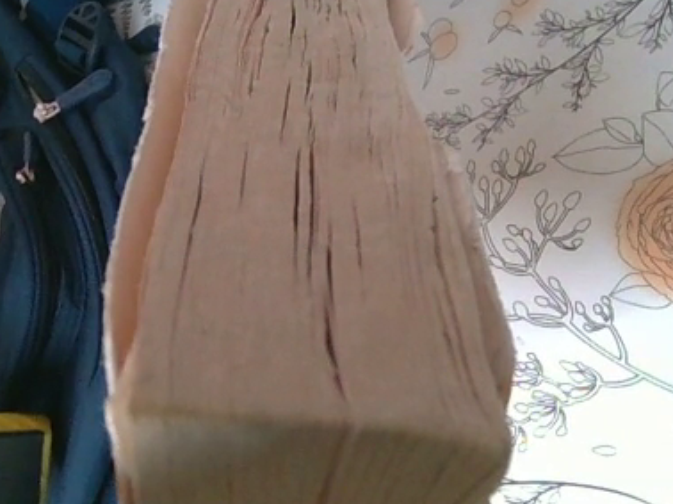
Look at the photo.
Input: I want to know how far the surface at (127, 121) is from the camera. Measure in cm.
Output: From the viewpoint of this photo, the surface at (127, 121) is 31.1 centimetres away.
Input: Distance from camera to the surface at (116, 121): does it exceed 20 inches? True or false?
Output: false
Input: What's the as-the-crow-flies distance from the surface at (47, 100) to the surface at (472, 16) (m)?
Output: A string stretched from the surface at (47, 100) to the surface at (472, 16) would measure 0.208 metres.
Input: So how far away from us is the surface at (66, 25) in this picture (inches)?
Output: The estimated depth of the surface at (66, 25) from the camera is 13.5 inches.
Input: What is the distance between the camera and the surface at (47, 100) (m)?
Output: The surface at (47, 100) sits 0.331 metres from the camera.
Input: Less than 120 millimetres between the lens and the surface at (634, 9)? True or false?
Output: false
